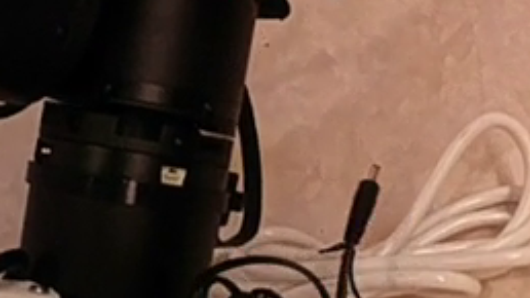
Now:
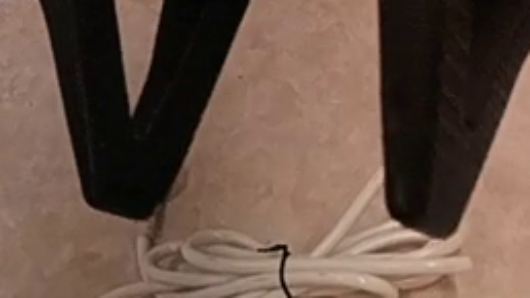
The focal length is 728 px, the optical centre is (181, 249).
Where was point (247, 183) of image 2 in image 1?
[290, 166]
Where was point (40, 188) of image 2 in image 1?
hidden
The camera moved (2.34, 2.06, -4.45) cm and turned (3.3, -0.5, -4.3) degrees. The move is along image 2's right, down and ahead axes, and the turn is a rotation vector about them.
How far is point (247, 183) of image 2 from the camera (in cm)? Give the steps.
Same point in image 1: (290, 166)
Lens distortion: small
Corrected for the turn = (290, 166) rotated by (-3.3, 0.5, 4.3) degrees = (300, 217)
Parallax in x = 300 - 247 = 53 px
Pixels from centre = 300 - 181 = 119 px
Depth = (focal length · move right - pixels from centre · move ahead) / parallax = (728 · 2.34 - 119 · (-4.45)) / 53 = (1703.52 - (-529.55)) / 53 = 2233.07 / 53 = 42.1 cm
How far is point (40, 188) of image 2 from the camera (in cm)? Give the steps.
Same point in image 1: hidden, so can't triangulate
Estimated depth ≈ 48.8 cm
